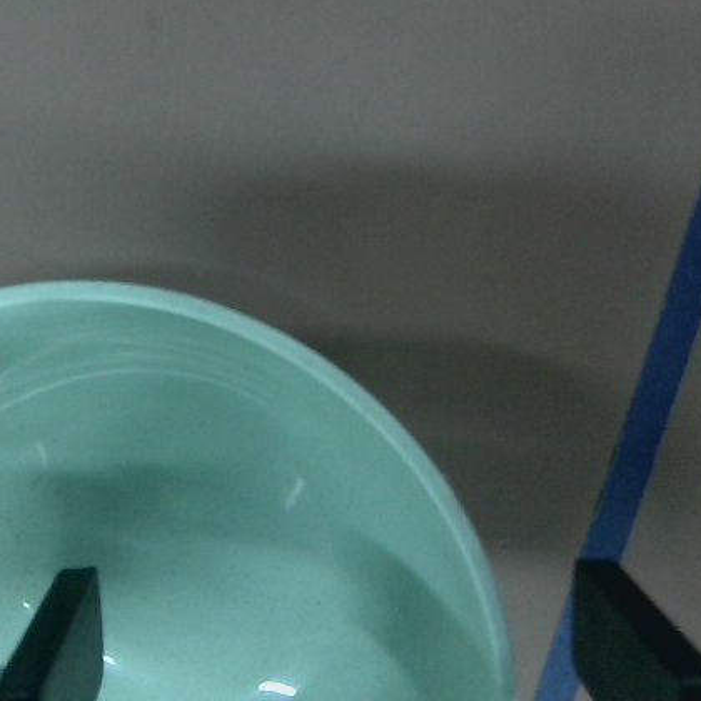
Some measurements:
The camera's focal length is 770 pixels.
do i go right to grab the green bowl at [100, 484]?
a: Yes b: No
b: No
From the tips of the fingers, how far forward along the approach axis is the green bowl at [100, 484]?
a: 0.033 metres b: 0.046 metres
a: 0.033 metres
